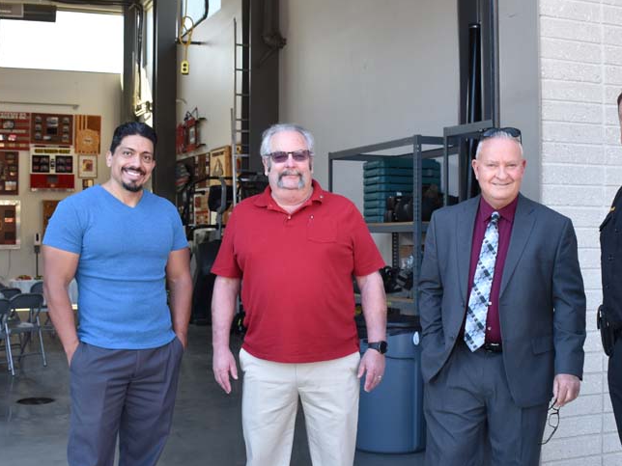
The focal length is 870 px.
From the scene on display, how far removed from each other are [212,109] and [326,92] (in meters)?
3.42

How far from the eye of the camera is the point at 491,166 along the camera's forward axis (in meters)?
3.10

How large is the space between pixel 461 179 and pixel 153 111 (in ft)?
31.7

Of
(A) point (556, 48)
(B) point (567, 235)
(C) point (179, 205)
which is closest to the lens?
(B) point (567, 235)

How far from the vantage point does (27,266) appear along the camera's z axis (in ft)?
51.5

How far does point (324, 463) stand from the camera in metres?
3.31

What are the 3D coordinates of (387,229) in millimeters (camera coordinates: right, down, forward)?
(589, -30, 6667)

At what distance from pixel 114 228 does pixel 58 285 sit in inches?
11.3

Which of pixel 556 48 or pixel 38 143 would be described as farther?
pixel 38 143

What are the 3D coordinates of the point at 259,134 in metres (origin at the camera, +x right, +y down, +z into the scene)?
(-0.65, -1.25, 10.97)

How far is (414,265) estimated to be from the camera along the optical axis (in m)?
5.68

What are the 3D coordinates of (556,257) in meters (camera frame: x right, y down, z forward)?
(0.88, 0.09, 3.13)

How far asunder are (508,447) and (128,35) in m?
14.9

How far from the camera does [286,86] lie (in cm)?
1111

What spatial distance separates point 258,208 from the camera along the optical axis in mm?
3319

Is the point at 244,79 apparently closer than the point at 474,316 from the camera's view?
No

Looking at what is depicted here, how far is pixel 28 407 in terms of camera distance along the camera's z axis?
671cm

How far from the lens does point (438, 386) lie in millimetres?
3246

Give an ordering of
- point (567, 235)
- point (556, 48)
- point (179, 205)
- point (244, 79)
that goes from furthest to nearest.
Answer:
point (179, 205)
point (244, 79)
point (556, 48)
point (567, 235)

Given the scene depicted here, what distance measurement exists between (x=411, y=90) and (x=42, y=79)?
33.2ft

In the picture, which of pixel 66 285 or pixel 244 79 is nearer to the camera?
pixel 66 285

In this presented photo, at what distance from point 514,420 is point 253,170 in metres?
8.54

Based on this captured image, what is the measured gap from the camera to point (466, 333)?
3.18 m
